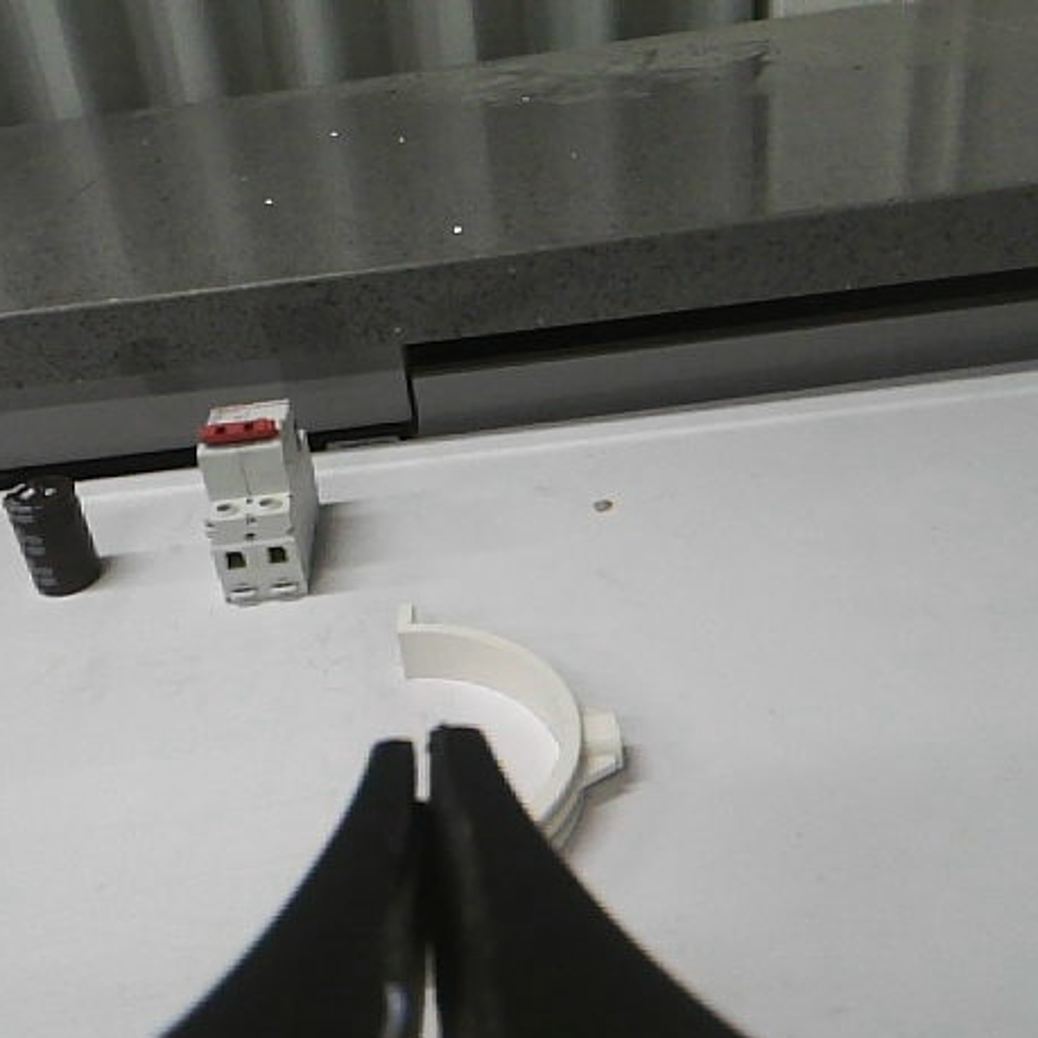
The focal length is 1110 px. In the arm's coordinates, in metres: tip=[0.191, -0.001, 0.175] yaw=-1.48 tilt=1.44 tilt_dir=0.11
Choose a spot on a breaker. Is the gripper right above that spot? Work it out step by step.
Breaker: pixel (256, 469)
Going straight down, the gripper lands: below the picture
Offset right in the picture ~ -0.087 m
Offset up in the picture ~ 0.323 m
Picture right, in the arm's axes = (cos(yaw), sin(yaw)) = (cos(-1.48), sin(-1.48)) = (0.091, -0.996)
Picture up, in the arm's axes = (-sin(yaw), cos(yaw)) = (0.996, 0.091)
Move = offset right * picture right + offset up * picture up = -0.087 * (0.091, -0.996) + 0.323 * (0.996, 0.091) = (0.314, 0.116) m
Target = tip + move = (0.191, -0.001) + (0.314, 0.116) = (0.505, 0.115) m
Distance to move = sqrt(0.314**2 + 0.116**2) = 0.335 m
Lined up (within 0.02 m)? 0.335 >= 0.02, so no
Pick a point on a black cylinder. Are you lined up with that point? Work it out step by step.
Black cylinder: pixel (46, 514)
Going straight down, the gripper lands: below the picture
Offset right in the picture ~ -0.183 m
Offset up in the picture ~ 0.334 m
Picture right, in the arm's axes = (cos(yaw), sin(yaw)) = (cos(-1.48), sin(-1.48)) = (0.091, -0.996)
Picture up, in the arm's axes = (-sin(yaw), cos(yaw)) = (0.996, 0.091)
Move = offset right * picture right + offset up * picture up = -0.183 * (0.091, -0.996) + 0.334 * (0.996, 0.091) = (0.316, 0.213) m
Target = tip + move = (0.191, -0.001) + (0.316, 0.213) = (0.507, 0.212) m
Distance to move = sqrt(0.316**2 + 0.213**2) = 0.381 m
Lined up (within 0.02 m)? 0.381 >= 0.02, so no
